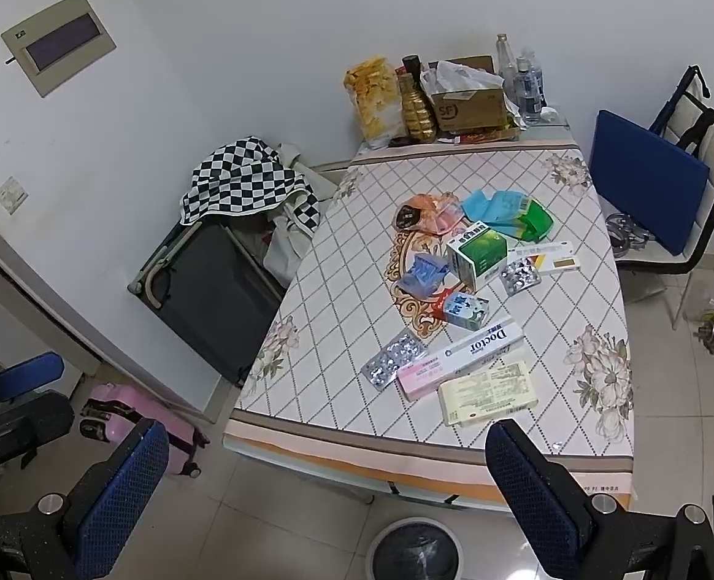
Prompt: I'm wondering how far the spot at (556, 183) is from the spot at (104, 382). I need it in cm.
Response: Looks like 245.1 cm.

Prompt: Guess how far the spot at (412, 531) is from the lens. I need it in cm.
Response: The spot at (412, 531) sits about 85.0 cm away.

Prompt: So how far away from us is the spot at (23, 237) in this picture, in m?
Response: Somewhere near 0.769 m.

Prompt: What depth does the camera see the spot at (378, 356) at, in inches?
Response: 24.6 in, roughly.

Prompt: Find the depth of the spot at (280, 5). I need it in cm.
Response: The depth is 93.8 cm.

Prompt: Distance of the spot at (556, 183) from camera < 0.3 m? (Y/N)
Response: N

